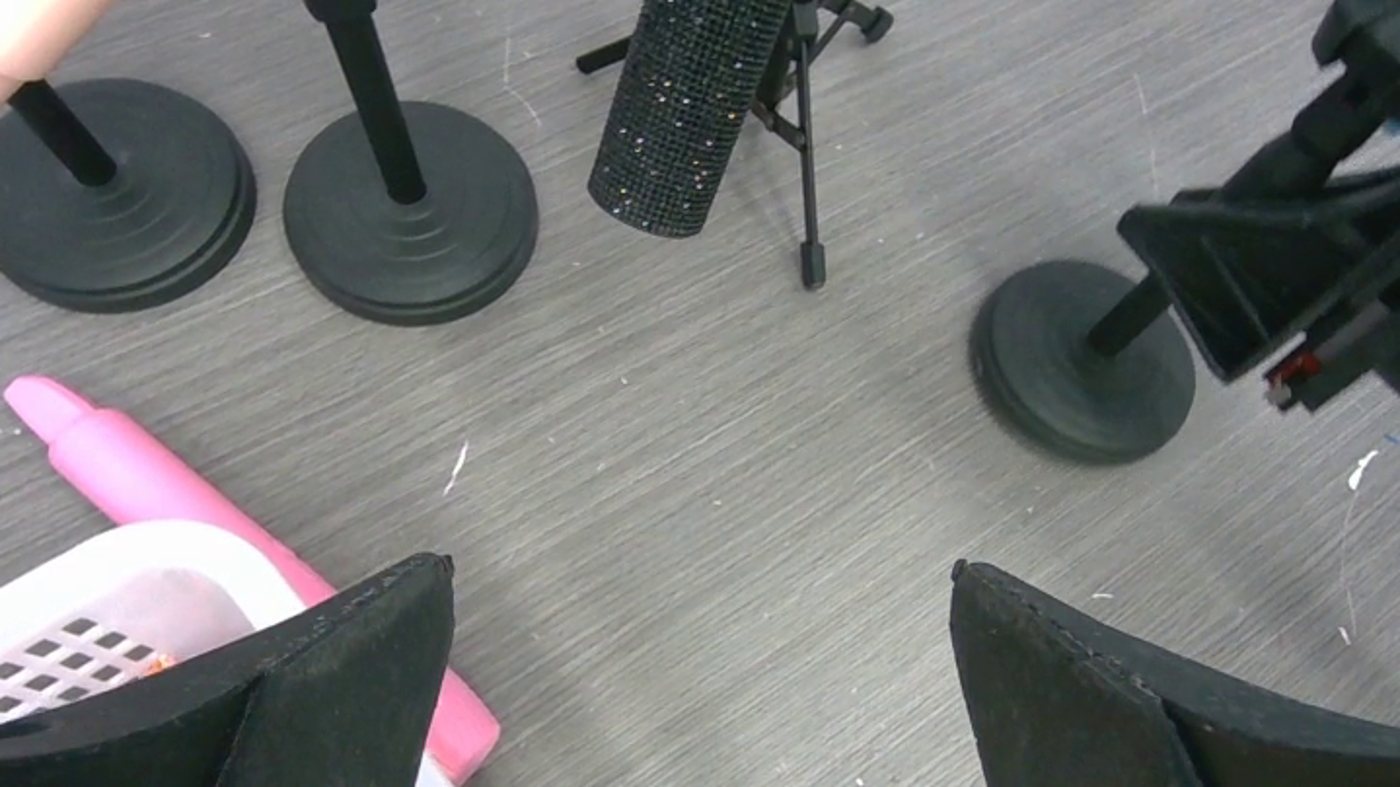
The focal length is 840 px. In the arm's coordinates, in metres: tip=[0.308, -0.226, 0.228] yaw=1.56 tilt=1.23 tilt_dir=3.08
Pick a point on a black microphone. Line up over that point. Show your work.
Black microphone: at (717, 57)
Going straight down, the gripper lands at: (636, 692)
Gap right in the image ≈ 0.006 m
Gap up in the image ≈ 0.150 m
Image right, in the arm's axes = (cos(yaw), sin(yaw)) = (cos(1.56), sin(1.56)) = (0.011, 1.000)
Image up, in the arm's axes = (-sin(yaw), cos(yaw)) = (-1.000, 0.011)
Move = gap right × image right + gap up × image up = 0.006 × (0.011, 1.000) + 0.150 × (-1.000, 0.011) = (-0.150, 0.008) m
New position = tip + move = (0.308, -0.226) + (-0.150, 0.008) = (0.158, -0.218) m
Length of the move = √((-0.150)² + 0.008²) = 0.150 m
Lined up already (within 0.02 m)? 0.150 ≥ 0.02, so no
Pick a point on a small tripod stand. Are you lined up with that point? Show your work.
Small tripod stand: at (797, 49)
Going straight down, the gripper lands at: (636, 692)
Gap right in the image ≈ 0.056 m
Gap up in the image ≈ 0.267 m
Image right, in the arm's axes = (cos(yaw), sin(yaw)) = (cos(1.56), sin(1.56)) = (0.011, 1.000)
Image up, in the arm's axes = (-sin(yaw), cos(yaw)) = (-1.000, 0.011)
Move = gap right × image right + gap up × image up = 0.056 × (0.011, 1.000) + 0.267 × (-1.000, 0.011) = (-0.266, 0.059) m
New position = tip + move = (0.308, -0.226) + (-0.266, 0.059) = (0.042, -0.167) m
Length of the move = √((-0.266)² + 0.059²) = 0.272 m
Lined up (within 0.02 m)? 0.272 ≥ 0.02, so no
